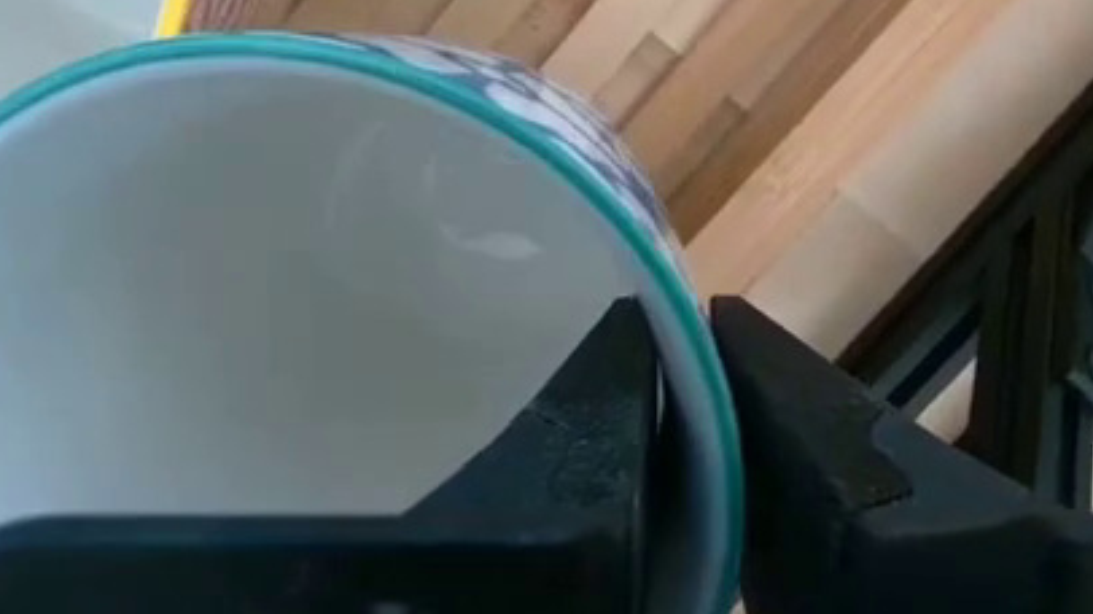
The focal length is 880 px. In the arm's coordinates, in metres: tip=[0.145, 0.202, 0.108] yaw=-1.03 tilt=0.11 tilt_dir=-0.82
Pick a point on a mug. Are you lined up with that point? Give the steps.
Mug: at (238, 273)
Going straight down, the gripper lands at: (594, 94)
Offset right in the picture ≈ -0.060 m
Offset up in the picture ≈ 0.001 m
Picture right, in the arm's axes = (cos(yaw), sin(yaw)) = (cos(-1.03), sin(-1.03)) = (0.515, -0.857)
Picture up, in the arm's axes = (-sin(yaw), cos(yaw)) = (0.857, 0.515)
Move = offset right * picture right + offset up * picture up = -0.060 * (0.515, -0.857) + 0.001 * (0.857, 0.515) = (-0.030, 0.052) m
Target = tip + move = (0.145, 0.202) + (-0.030, 0.052) = (0.115, 0.254) m
Distance to move = sqrt((-0.030)^2 + 0.052^2) = 0.060 m
Lined up (within 0.02 m)? 0.060 >= 0.02, so no
